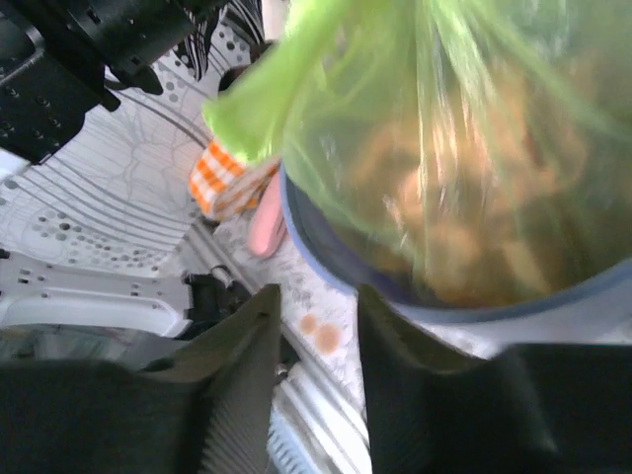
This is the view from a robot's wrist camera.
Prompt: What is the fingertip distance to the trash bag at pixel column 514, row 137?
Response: roughly 128 mm

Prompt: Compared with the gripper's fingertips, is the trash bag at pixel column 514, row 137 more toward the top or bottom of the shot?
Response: top

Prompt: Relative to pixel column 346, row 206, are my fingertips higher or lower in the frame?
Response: lower

